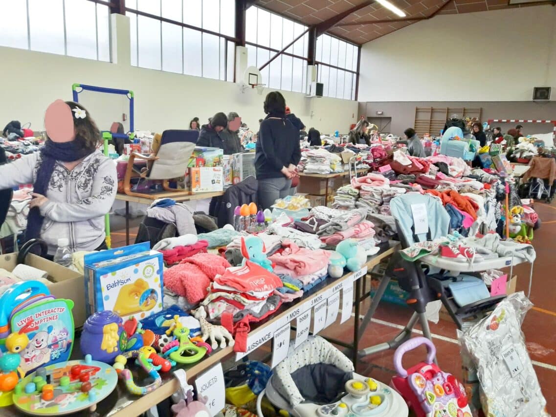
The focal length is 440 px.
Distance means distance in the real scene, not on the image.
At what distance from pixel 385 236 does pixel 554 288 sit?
8.38ft

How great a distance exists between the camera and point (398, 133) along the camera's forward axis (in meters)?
20.3

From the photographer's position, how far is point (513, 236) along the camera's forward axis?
5.41 metres

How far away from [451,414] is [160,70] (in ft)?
37.3

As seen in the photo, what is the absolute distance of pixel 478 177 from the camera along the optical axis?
480 cm

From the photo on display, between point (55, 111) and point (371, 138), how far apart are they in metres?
11.7

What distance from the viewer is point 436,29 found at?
60.7 feet

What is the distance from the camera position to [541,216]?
25.1 ft

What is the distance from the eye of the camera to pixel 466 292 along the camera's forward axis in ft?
7.29

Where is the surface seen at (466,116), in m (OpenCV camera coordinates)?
(7.89, -3.87, 18.55)

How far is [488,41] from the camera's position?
1766 centimetres

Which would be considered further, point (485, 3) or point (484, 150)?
point (485, 3)

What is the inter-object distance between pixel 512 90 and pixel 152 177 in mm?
17813

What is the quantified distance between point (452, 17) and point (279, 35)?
771 centimetres

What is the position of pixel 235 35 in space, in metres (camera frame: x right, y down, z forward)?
(-1.30, -5.29, 13.55)

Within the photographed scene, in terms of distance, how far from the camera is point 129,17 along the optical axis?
1030 cm

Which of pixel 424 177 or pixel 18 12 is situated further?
pixel 18 12

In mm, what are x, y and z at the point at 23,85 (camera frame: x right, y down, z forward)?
(-5044, -2440, 8766)

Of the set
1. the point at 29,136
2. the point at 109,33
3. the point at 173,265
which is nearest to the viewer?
the point at 173,265

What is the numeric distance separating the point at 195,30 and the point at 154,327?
40.8 feet

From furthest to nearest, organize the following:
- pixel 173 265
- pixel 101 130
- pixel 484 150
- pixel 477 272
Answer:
pixel 484 150, pixel 101 130, pixel 477 272, pixel 173 265

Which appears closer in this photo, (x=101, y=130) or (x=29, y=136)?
(x=101, y=130)

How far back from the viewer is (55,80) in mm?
9250
